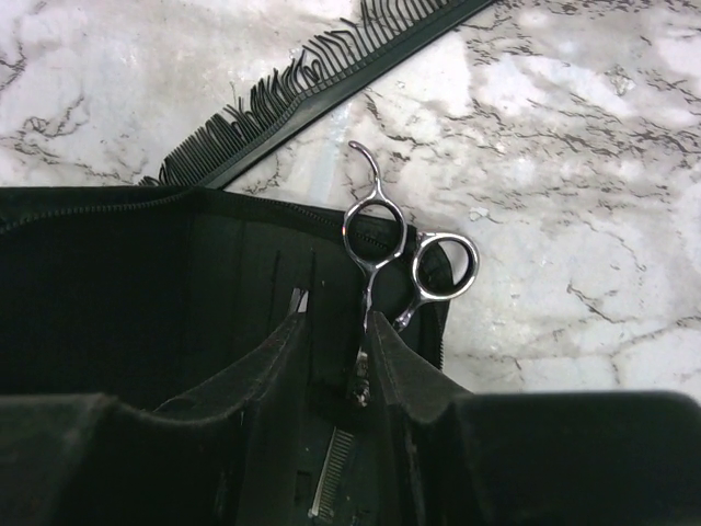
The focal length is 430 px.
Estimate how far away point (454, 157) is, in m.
0.164
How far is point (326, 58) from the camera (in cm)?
15.4
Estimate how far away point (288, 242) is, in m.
0.168
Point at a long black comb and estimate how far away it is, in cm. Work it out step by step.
Location: (344, 59)
Opposite edges: (294, 59), (328, 109)
Size in the image = √((328 - 294)² + (109 - 59)²) = 60 px
True size ≈ 2.2 cm
Distance = focal length · true size / size in the image = 430 · 2.2 / 60 = 15.8 cm
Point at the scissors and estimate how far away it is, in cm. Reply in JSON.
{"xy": [424, 296], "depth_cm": 16.7}
